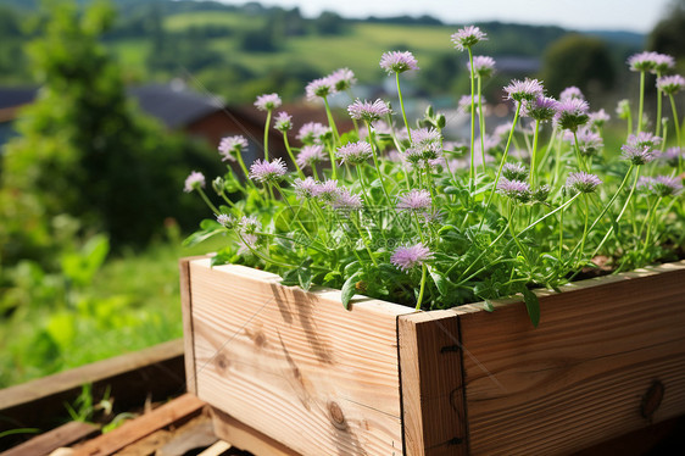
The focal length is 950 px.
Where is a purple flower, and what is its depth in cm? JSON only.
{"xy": [397, 62], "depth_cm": 118.3}
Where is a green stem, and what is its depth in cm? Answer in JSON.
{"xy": [402, 106], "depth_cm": 123.3}
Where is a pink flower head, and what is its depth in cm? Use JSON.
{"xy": [368, 110], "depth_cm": 117.1}
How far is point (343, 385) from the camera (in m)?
1.195
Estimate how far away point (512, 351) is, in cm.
116.4
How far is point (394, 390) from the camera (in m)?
1.123
